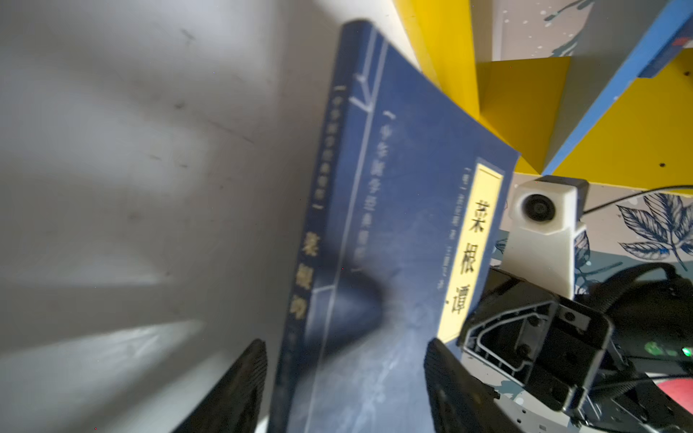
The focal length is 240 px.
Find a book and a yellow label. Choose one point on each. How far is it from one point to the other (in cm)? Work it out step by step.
Book: at (412, 175), depth: about 9.0 cm
Yellow label: at (477, 221), depth: about 13.2 cm
Gap in the image plane: about 5.0 cm
Depth gap = 13.2 - 9.0 = 4.2 cm
Straight-line distance = sqrt(gap in the image plane^2 + depth gap^2) = sqrt(5.0^2 + 4.2^2) = 6.5 cm
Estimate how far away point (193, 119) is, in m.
0.07
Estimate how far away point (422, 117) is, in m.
0.09
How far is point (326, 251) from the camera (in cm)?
6.9
